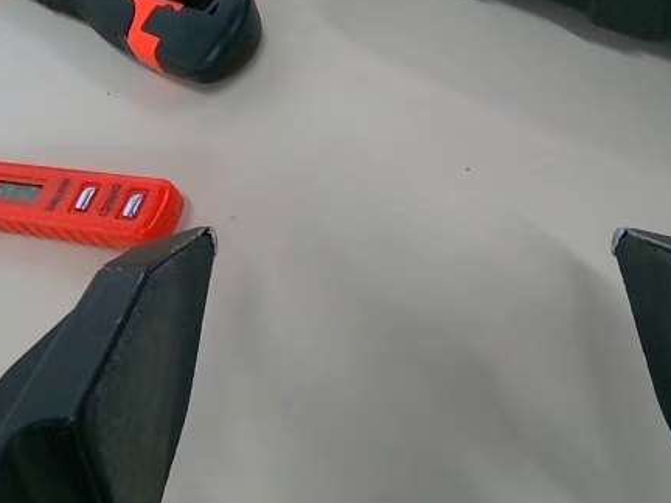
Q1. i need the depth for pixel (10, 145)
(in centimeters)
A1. approx. 18.5 cm

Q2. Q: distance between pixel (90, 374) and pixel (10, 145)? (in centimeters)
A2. approx. 14.9 cm

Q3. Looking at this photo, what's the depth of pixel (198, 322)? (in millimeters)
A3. approx. 102 mm

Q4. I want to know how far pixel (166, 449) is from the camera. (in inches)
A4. approx. 3.2 in

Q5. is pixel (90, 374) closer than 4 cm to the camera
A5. no

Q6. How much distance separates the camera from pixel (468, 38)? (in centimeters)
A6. approx. 16.5 cm

